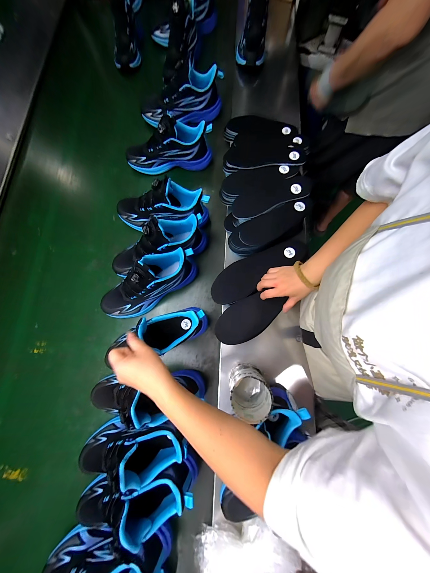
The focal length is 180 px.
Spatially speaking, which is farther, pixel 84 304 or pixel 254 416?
pixel 84 304

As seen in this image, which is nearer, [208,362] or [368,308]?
[368,308]

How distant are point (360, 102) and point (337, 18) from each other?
1.612 ft

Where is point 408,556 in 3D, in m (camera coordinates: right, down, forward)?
(0.130, 0.181, 0.123)

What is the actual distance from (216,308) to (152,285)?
18.9cm

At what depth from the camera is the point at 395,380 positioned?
0.172m

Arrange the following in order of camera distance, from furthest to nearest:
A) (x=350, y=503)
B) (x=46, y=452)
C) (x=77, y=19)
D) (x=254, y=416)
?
(x=77, y=19) → (x=46, y=452) → (x=254, y=416) → (x=350, y=503)

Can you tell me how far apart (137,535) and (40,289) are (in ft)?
2.067

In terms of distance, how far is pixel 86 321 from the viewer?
0.541 metres

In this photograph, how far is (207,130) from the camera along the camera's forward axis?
531 millimetres

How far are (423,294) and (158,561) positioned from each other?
63.6cm

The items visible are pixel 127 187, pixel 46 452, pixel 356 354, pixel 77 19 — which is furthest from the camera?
pixel 77 19

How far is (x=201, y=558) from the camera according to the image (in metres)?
0.385

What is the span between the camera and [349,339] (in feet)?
0.678

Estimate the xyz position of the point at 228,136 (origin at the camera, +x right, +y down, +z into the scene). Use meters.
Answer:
(0.046, -0.502, 0.612)

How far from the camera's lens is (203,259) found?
0.572 metres

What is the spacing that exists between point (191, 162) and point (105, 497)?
35.04 inches

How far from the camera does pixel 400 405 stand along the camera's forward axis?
0.158 meters

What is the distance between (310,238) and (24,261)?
4.782ft

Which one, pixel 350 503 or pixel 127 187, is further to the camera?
pixel 127 187

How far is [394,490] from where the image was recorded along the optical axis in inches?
5.62

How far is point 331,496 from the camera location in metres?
0.159

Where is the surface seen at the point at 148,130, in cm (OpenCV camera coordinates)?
(-23.9, -56.3, 66.3)
